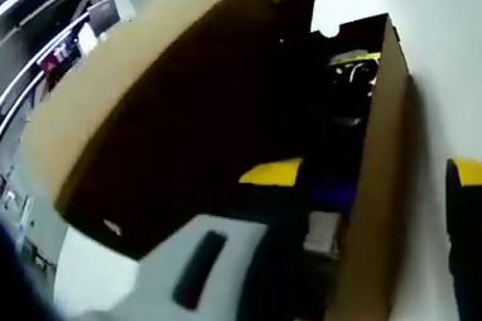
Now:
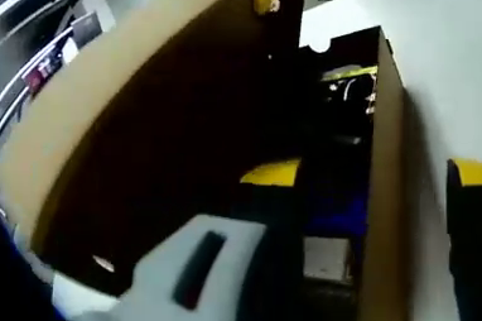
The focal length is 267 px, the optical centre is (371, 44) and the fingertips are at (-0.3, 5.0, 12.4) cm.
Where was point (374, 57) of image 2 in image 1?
[379, 44]
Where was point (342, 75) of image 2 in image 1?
[349, 59]
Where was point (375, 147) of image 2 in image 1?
[370, 131]
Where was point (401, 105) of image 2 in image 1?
[404, 91]
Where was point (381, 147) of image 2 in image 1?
[377, 127]
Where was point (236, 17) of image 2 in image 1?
[252, 2]
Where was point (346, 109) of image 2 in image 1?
[350, 91]
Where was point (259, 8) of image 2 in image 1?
out of view
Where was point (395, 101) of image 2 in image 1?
[398, 87]
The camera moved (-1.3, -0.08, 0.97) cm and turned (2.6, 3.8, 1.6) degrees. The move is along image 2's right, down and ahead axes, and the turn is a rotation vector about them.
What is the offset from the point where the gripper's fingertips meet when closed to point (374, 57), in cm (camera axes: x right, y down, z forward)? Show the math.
In image 1: (379, 44)
Lens distortion: too large to triangulate
Depth ≈ 31.4 cm
Right of the camera = (x - centre x) * depth / focal length = (374 - 371) * 31.4 / 267 = 0.4 cm
Down from the camera = (y - centre y) * depth / focal length = (57 - 44) * 31.4 / 267 = 1.5 cm
From the fingertips = (right, down, depth) - fingertips = (0.4, 1.5, 31.4) - (-0.3, 5.0, 12.4) = (0.7, -3.5, 19.0) cm
Is that point where the fingertips would close? no
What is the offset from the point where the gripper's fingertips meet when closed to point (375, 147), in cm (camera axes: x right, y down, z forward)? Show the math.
In image 1: (370, 131)
Lens distortion: small
Corrected for the turn = (370, 131) rotated by (-2.6, -3.8, -1.6) degrees = (355, 145)
Disparity in x = 355 - 375 = -20 px
Pixels from centre = 355 - 371 = -16 px
Depth = (focal length * move right - pixels from centre * move ahead) / disparity = (267 * (-1.3) - (-16) * 0.97) / (-20) = (-347.1 - (-15.52)) / (-20) = -331.58 / (-20) = 16.6 cm
Right of the camera ≈ 0.3 cm
Down from the camera ≈ 6.7 cm
From the fingertips = (right, down, depth) - fingertips = (0.3, 6.7, 16.6) - (-0.3, 5.0, 12.4) = (0.6, 1.7, 4.2) cm
Is that point where the fingertips would close? no
